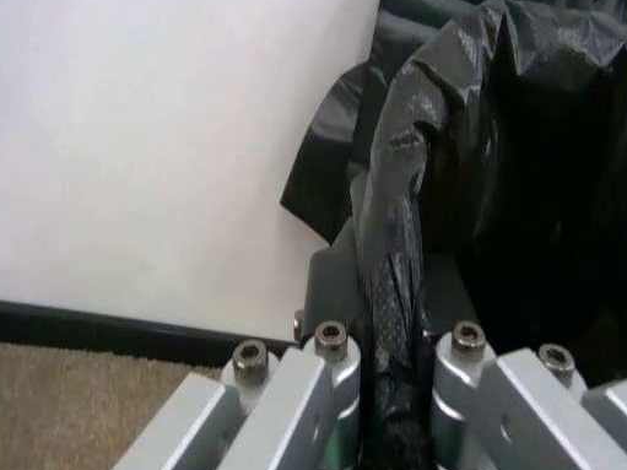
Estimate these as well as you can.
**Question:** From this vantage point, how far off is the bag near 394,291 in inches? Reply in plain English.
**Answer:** Along the camera's viewing axis, the bag near 394,291 is 3.9 inches out.

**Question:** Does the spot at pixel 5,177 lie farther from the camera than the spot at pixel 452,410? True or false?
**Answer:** true

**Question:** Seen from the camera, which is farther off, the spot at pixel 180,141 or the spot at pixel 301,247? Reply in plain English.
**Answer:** Seen from the camera, of the spot at pixel 180,141 and the spot at pixel 301,247 the further one is the spot at pixel 301,247.

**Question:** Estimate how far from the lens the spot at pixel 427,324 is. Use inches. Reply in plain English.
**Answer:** The depth of the spot at pixel 427,324 is 3.7 inches.

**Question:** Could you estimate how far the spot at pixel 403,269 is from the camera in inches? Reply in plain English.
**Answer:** From the viewpoint of this photo, the spot at pixel 403,269 is 3.9 inches away.

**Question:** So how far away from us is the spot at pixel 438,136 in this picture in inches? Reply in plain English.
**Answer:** The spot at pixel 438,136 sits 4.6 inches from the camera.

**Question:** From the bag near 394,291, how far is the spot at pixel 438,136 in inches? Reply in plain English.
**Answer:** A string stretched from the bag near 394,291 to the spot at pixel 438,136 would measure 1.7 inches.

